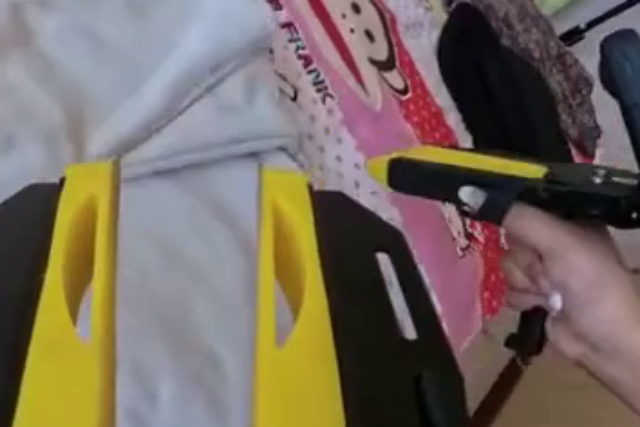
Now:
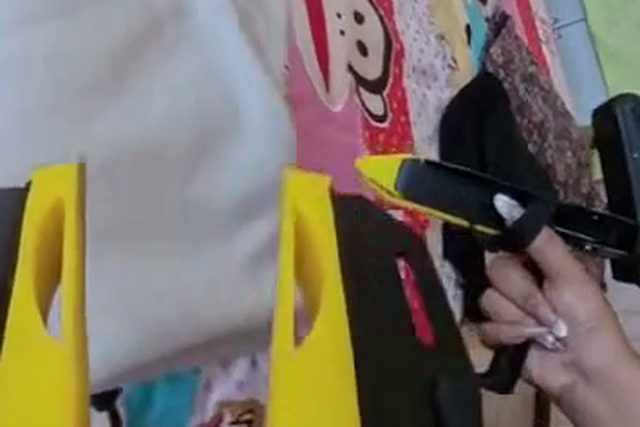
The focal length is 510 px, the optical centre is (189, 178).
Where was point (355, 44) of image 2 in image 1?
[364, 35]
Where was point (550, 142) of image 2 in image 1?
[517, 28]
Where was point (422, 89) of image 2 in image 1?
[417, 42]
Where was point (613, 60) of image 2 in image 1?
out of view
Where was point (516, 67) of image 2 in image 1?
out of view
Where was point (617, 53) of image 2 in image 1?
out of view
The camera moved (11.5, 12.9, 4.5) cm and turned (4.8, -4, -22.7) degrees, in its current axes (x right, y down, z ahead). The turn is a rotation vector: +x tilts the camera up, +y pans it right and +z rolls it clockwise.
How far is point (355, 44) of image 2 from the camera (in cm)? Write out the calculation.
In image 1: (364, 35)
Lens distortion: too large to triangulate
Depth: about 55.9 cm
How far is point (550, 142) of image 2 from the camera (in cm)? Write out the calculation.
In image 1: (517, 28)
Lens distortion: too large to triangulate
Depth: about 83.1 cm
